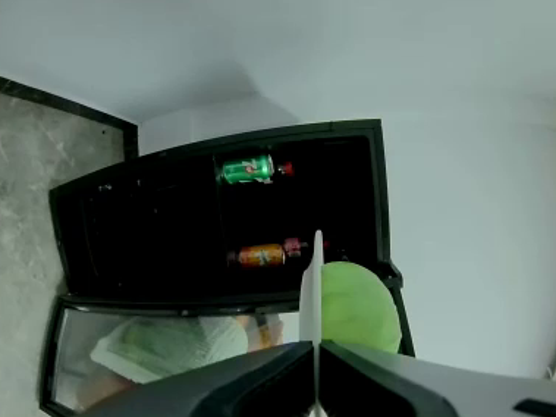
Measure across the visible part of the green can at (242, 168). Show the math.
Actual size ≈ 12.9 cm
Edges: (221, 170), (273, 167)
Apparent size = √((273 - 221)² + (170 - 167)²) = 52 px
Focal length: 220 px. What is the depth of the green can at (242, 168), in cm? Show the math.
Distance from the camera = focal length · actual size / apparent size = 220 · 12.9 / 52 = 54.6 cm
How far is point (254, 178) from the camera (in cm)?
52.7
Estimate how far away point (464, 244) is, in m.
0.93
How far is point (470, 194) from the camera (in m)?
0.92
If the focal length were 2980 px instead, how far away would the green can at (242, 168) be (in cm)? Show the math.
Distance from the camera = focal length · actual size / apparent size = 2980 · 12.9 / 52 = 739.3 cm
